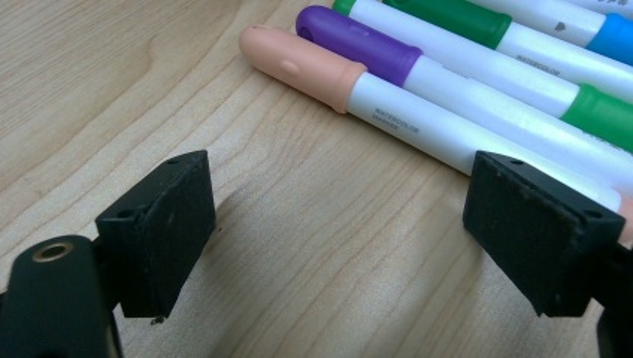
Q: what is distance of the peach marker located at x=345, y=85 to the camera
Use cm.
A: ~10.4 centimetres
